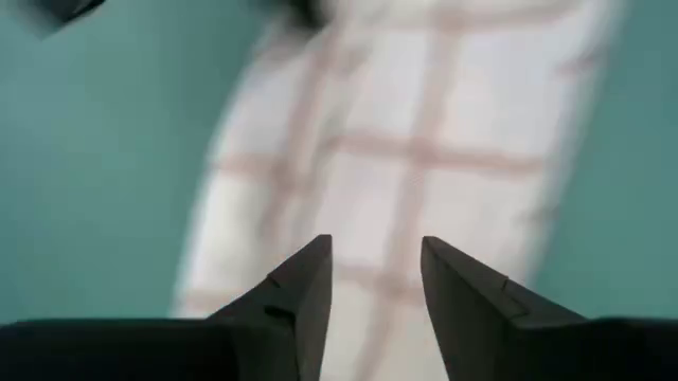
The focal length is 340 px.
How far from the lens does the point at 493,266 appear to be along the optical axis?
0.524 feet

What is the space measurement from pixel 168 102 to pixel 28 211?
198mm

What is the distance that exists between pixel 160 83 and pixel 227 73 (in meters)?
0.07

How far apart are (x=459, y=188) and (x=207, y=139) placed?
171 millimetres

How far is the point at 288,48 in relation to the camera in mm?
215

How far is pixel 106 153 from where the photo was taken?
0.28 m

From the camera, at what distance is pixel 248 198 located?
219 millimetres

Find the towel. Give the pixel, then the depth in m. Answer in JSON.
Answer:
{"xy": [412, 138], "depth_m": 0.179}

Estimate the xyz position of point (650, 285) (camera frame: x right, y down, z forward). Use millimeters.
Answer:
(125, 38, 136)

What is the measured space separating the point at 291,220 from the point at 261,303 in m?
0.14

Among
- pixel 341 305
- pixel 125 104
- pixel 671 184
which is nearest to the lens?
pixel 671 184

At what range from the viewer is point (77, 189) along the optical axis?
29.1 centimetres

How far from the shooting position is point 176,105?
252mm

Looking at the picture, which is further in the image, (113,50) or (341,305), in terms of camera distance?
(113,50)

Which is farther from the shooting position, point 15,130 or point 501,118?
point 15,130

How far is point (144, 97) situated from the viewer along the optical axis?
0.27 meters

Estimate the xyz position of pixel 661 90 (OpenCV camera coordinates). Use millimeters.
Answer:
(132, -41, 139)

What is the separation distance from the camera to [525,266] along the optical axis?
15.4cm
